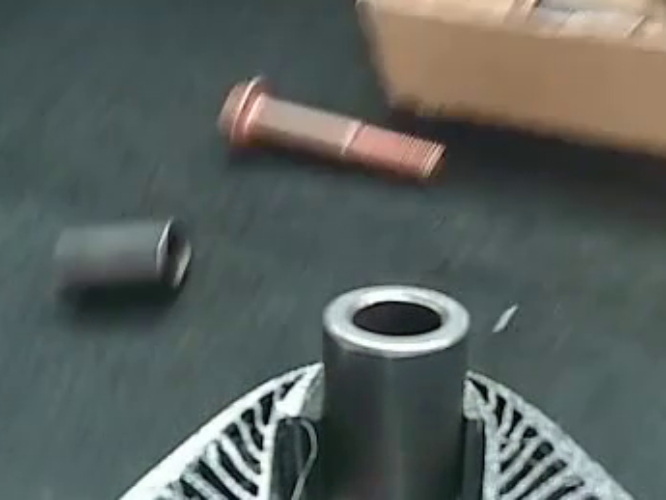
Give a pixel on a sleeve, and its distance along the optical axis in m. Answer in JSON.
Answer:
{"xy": [392, 446], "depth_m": 0.114}

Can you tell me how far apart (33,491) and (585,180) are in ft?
0.597

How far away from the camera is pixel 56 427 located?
25.7cm

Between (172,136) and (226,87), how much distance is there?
1.19 inches

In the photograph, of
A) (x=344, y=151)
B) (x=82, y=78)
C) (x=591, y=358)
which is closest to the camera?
(x=591, y=358)

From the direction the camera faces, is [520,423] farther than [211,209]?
No

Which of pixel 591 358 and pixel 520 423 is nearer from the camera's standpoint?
pixel 520 423

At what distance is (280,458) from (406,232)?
16.2 cm

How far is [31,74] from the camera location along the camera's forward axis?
388mm

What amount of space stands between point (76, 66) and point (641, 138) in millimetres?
243

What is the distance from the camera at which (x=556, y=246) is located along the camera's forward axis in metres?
0.251

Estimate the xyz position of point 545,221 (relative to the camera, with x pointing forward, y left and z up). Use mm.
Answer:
(259, -64, 9)

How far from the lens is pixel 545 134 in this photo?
0.928ft

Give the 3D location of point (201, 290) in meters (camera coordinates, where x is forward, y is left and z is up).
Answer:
(0.278, 0.040, -0.013)

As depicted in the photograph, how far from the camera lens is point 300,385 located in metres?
0.129

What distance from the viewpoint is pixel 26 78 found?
1.274 feet

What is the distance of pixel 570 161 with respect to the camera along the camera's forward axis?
0.273 metres

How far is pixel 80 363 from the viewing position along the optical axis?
27.1 centimetres
